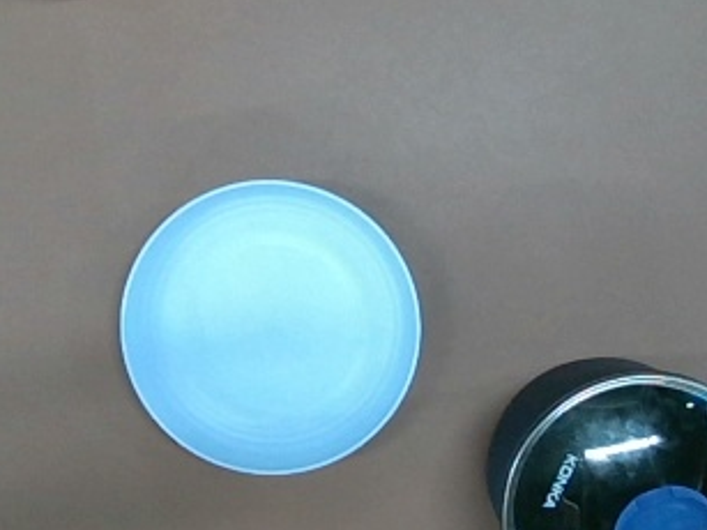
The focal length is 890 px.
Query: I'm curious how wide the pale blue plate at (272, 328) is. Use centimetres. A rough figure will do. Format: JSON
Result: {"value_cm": 20}
